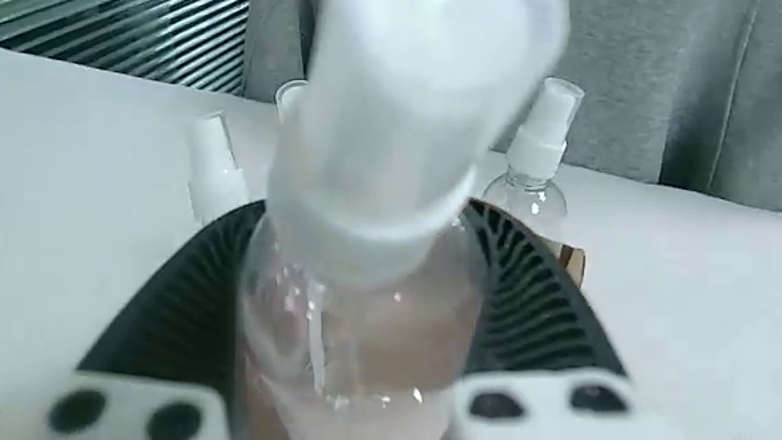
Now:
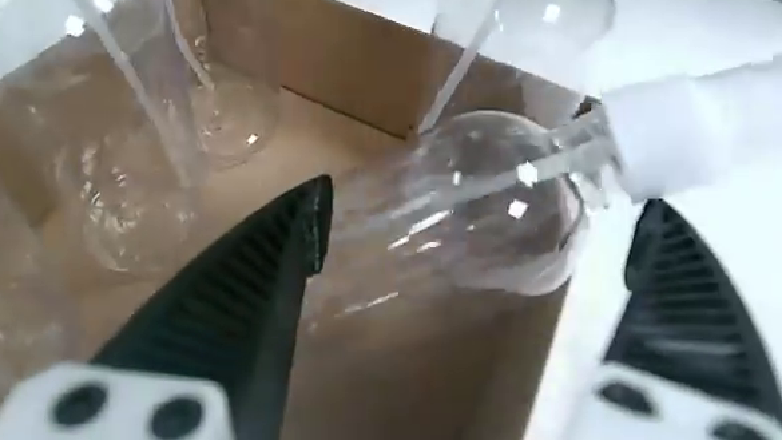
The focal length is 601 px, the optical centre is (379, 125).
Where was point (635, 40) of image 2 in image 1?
[618, 229]
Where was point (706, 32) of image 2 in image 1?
[670, 223]
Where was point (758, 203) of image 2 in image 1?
[704, 334]
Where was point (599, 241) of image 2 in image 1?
hidden
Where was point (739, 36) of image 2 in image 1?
[694, 226]
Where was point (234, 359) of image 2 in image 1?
on the gripper
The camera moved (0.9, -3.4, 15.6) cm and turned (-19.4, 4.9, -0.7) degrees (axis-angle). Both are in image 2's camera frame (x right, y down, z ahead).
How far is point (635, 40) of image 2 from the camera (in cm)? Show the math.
Same point in image 1: (618, 229)
Lens distortion: small
Without the rotation = (618, 229) rotated by (19.4, -4.9, 0.7) degrees = (560, 26)
Parallax in x = 560 − 635 = -75 px
Pixels from centre = 560 − 379 = 181 px
Depth = (focal length × move right − pixels from centre × move ahead) / parallax = (601 × 0.9 − 181 × 15.6) / (-75) = (540.9 − 2823.6) / (-75) = -2282.7 / (-75) = 30.4 cm
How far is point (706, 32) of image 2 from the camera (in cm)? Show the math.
Same point in image 1: (670, 223)
Lens distortion: small
Without the rotation = (670, 223) rotated by (19.4, -4.9, 0.7) degrees = (609, 21)
Parallax in x = 609 − 706 = -97 px
Pixels from centre = 609 − 379 = 230 px
Depth = (focal length × move right − pixels from centre × move ahead) / parallax = (601 × 0.9 − 230 × 15.6) / (-97) = (540.9 − 3588) / (-97) = -3047.1 / (-97) = 31.4 cm
